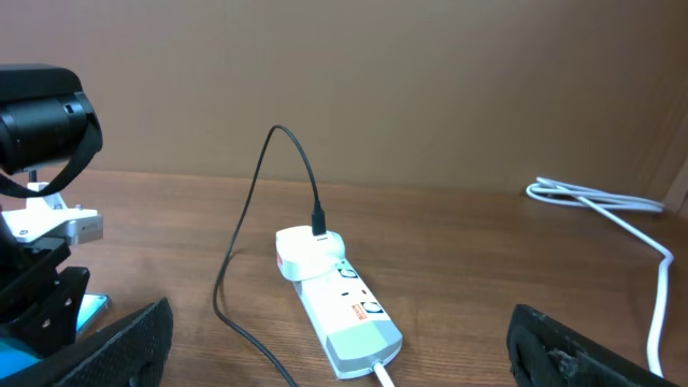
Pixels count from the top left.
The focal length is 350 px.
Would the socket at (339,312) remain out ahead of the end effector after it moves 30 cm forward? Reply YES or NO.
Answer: NO
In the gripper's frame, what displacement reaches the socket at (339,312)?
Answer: left 0.2 cm; down 16.0 cm; forward 17.2 cm
